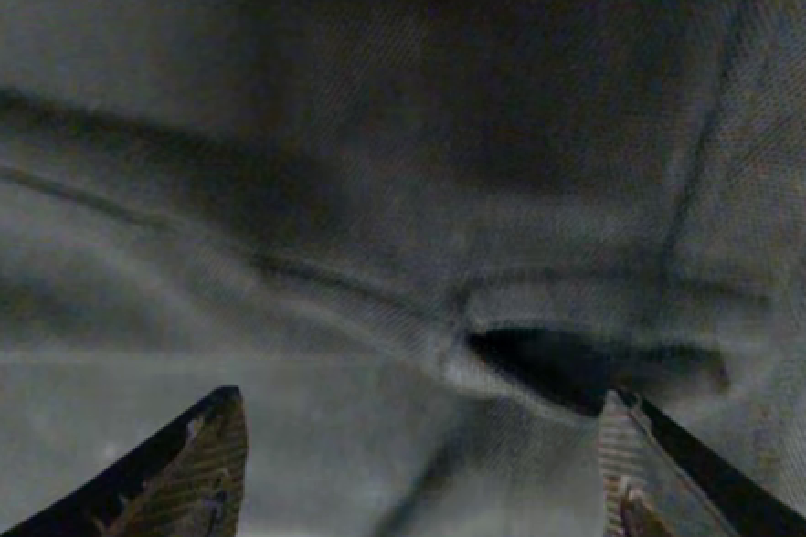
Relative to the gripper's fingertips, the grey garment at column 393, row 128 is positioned 0.2 inches to the left, 1.6 inches up and 1.2 inches forward.
